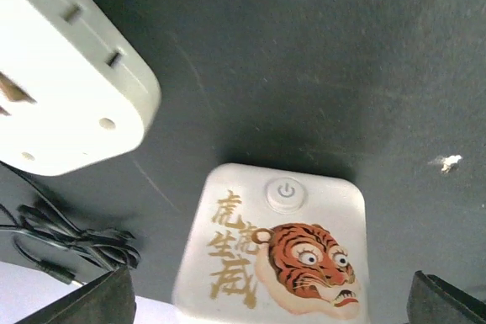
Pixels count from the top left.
Where do I need to move, side to side and up and down, to be pointing at the white adapter at (81, 94)? (in inches) Use a full sentence.
Along its own axes, the gripper should go toward the white adapter at (81, 94) by 1.9 in to the left and 2.1 in up.

How far does the arm still need to advance before the fingertips are even with the white adapter at (81, 94)? (in inches) Use a full sentence.
Along the gripper's pointing direction, the white adapter at (81, 94) lies ahead of the fingertips by 0.5 in.

